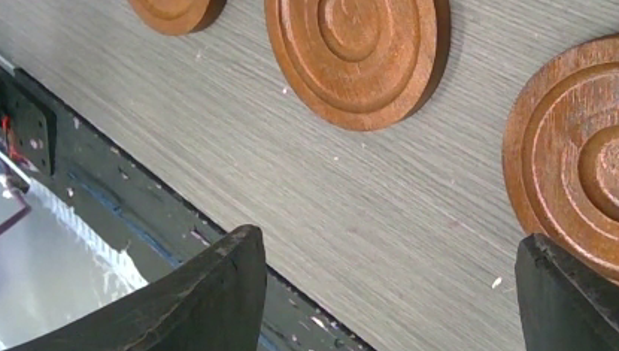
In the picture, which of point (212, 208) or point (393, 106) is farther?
point (212, 208)

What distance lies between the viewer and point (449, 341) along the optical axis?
34.4 centimetres

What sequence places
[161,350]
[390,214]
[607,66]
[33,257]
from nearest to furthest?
1. [161,350]
2. [607,66]
3. [390,214]
4. [33,257]

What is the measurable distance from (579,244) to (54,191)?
20.59 inches

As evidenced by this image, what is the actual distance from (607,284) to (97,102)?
0.489m

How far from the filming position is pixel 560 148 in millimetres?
250

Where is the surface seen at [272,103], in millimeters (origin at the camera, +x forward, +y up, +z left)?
(385, 42, 20)

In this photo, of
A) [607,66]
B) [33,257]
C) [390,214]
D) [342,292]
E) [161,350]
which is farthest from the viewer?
[33,257]

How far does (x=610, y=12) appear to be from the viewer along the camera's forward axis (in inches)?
8.95

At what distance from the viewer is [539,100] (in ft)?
0.817

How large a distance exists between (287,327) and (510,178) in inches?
9.06

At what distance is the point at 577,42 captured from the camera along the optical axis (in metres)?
0.240

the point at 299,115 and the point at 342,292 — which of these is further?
the point at 342,292

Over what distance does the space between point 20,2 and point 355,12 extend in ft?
1.239

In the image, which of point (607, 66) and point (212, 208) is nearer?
point (607, 66)

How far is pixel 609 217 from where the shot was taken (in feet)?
0.803

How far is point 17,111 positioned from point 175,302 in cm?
58.3

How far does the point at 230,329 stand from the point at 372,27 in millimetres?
213

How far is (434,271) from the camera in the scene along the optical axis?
33.6 cm

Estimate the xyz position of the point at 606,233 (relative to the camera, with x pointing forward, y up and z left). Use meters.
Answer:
(0.247, -0.024, -0.120)

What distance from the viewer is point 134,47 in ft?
1.545

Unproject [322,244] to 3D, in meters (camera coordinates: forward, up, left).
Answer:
(0.394, -0.041, -0.010)

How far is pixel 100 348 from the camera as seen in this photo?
85 millimetres
